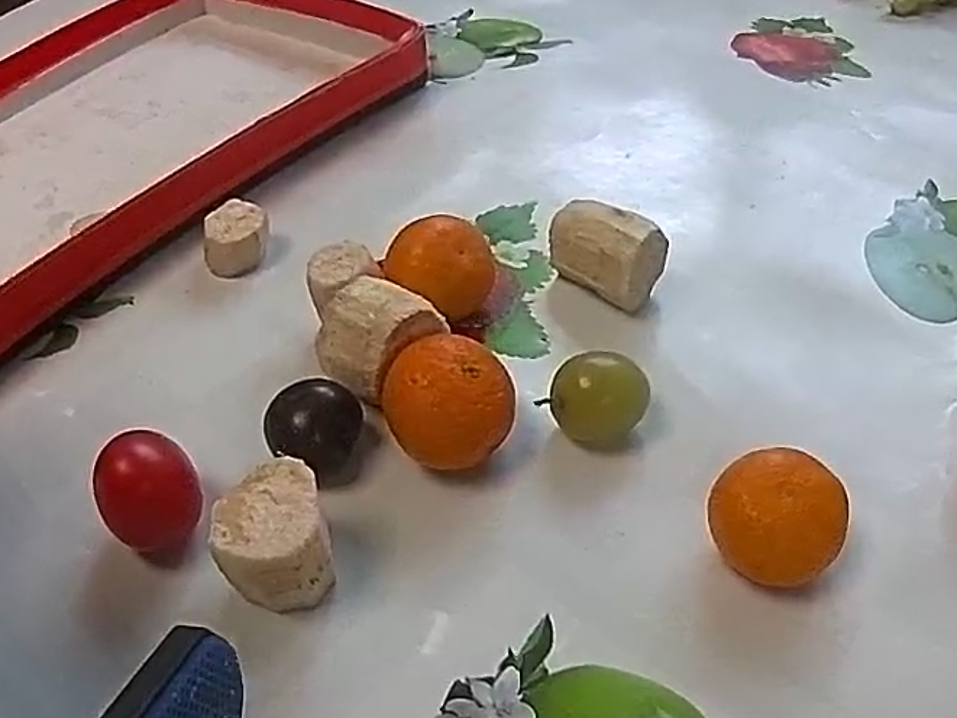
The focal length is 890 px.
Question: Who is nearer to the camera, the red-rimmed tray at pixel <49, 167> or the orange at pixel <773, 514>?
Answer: Of the red-rimmed tray at pixel <49, 167> and the orange at pixel <773, 514>, the one in front from the camera's view is the orange.

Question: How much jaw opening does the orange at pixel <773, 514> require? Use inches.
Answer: In reality, the orange at pixel <773, 514> is 1.3 inches wide.

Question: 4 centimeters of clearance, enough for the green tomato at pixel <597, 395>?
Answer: Yep

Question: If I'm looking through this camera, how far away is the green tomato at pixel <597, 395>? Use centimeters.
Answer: The depth of the green tomato at pixel <597, 395> is 24.2 centimeters.

